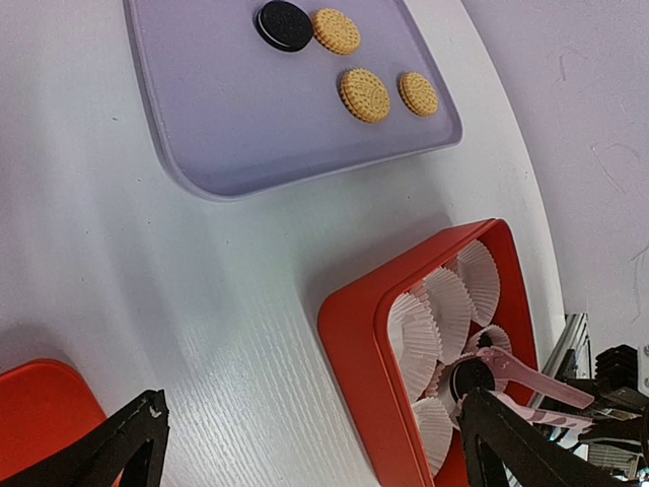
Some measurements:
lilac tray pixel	column 233, row 122
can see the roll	no
